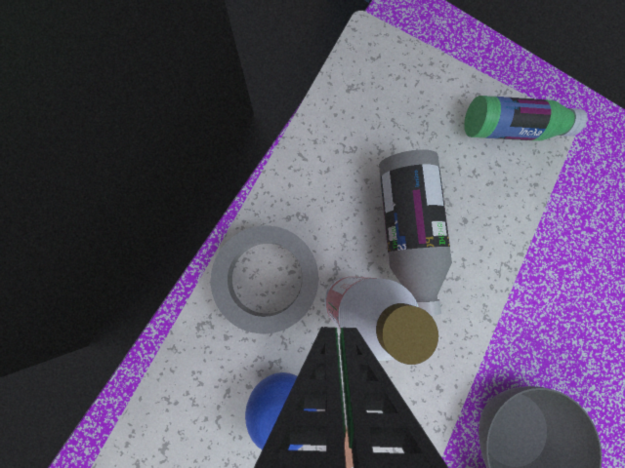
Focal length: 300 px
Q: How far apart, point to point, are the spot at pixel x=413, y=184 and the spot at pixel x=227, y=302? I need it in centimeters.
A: 22
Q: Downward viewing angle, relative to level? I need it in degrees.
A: 82
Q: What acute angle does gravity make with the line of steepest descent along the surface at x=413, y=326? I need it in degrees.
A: 90
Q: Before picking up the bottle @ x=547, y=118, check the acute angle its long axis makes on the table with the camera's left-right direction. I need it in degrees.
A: 2
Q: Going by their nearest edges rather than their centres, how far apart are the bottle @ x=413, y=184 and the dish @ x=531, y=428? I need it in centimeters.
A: 10
